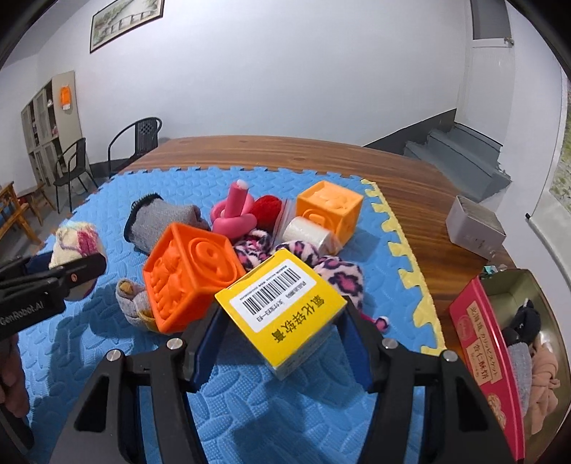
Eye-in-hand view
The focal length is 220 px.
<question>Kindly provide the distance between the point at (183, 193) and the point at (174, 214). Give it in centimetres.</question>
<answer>Approx. 15 cm.</answer>
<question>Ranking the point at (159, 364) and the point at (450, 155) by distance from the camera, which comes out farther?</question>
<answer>The point at (450, 155).</answer>
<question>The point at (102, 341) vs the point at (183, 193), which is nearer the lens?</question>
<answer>The point at (102, 341).</answer>
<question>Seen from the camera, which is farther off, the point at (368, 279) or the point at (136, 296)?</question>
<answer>The point at (368, 279).</answer>
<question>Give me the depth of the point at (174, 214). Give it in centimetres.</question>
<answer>Approx. 19 cm.</answer>
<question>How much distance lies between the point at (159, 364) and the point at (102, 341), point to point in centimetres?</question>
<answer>Approx. 15 cm.</answer>
